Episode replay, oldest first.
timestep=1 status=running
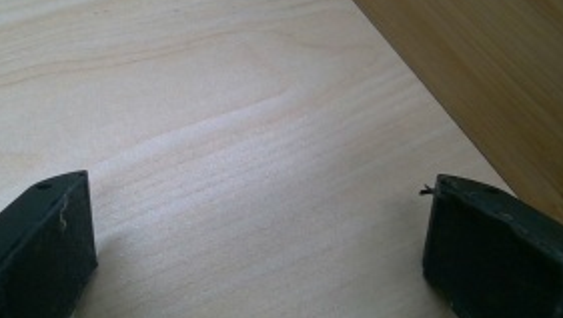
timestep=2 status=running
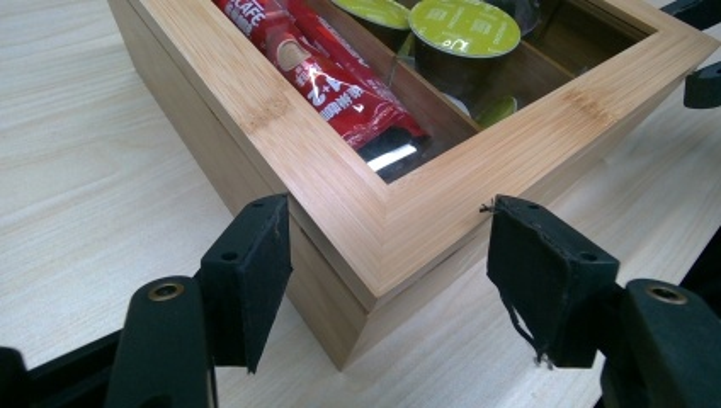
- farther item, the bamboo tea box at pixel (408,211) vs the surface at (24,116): surface at (24,116)
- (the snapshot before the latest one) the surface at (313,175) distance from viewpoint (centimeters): 11.4
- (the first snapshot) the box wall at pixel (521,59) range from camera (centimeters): 10.4
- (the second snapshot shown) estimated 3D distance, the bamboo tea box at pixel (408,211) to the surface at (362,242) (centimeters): 1.6
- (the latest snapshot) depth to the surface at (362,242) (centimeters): 9.3
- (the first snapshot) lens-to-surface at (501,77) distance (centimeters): 11.0
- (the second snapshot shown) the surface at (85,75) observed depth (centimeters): 23.2
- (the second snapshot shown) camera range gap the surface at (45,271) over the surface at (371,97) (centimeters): 2.2
